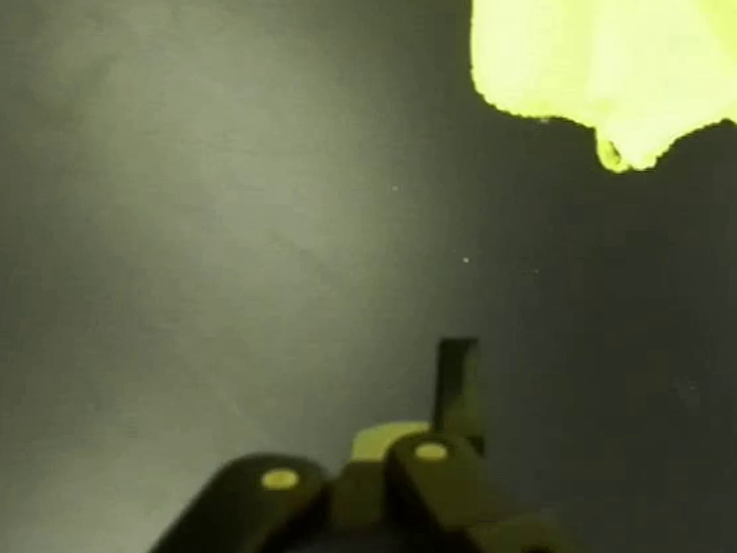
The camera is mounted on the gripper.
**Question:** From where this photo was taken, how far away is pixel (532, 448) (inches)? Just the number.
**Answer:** 11.8

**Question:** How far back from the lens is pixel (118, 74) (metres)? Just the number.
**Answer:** 0.269

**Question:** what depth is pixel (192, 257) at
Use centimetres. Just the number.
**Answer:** 29.8

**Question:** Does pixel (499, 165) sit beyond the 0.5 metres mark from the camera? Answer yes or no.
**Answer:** No

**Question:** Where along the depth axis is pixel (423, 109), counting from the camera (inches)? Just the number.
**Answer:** 9.7

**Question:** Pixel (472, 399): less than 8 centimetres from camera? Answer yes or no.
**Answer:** No

